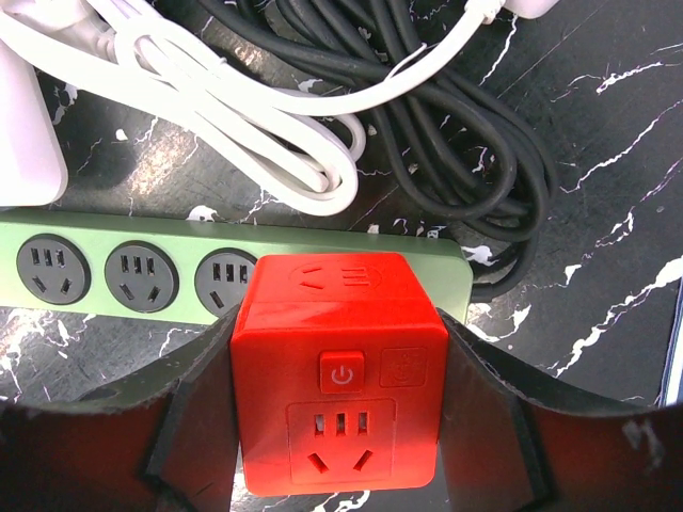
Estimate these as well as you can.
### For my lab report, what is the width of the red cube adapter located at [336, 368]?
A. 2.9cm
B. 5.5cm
B. 5.5cm

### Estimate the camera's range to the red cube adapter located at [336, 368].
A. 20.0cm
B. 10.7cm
B. 10.7cm

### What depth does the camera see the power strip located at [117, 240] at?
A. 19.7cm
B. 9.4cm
A. 19.7cm

